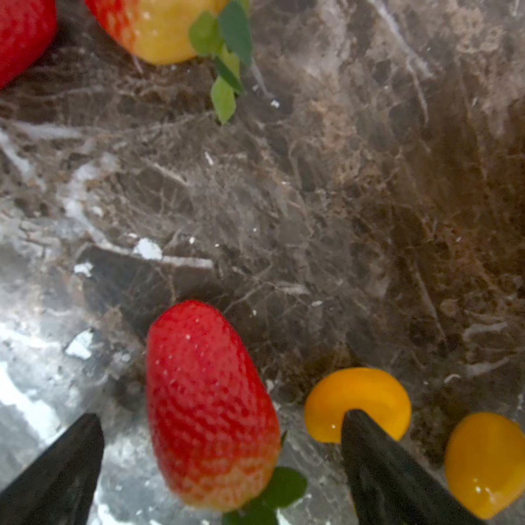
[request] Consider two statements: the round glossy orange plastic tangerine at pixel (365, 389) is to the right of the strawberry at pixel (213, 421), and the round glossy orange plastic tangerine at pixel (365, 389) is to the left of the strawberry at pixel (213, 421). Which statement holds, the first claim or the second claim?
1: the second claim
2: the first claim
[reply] 2
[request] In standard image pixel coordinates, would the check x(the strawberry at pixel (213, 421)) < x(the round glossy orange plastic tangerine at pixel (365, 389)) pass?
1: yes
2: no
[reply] 1
